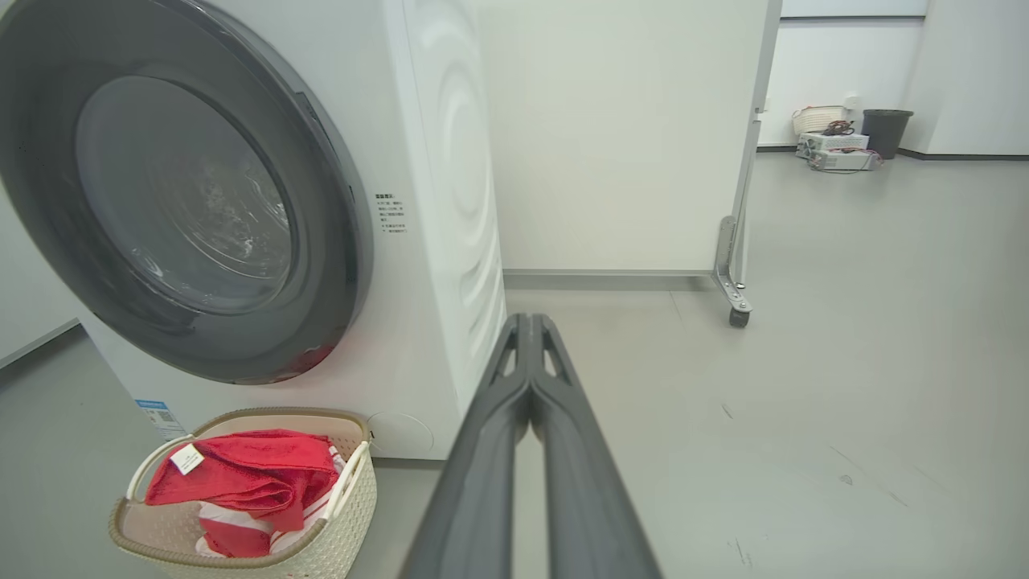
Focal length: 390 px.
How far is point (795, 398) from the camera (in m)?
0.73
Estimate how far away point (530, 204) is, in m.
1.03
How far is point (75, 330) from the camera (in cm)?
118.3
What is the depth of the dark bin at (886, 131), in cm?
234.0
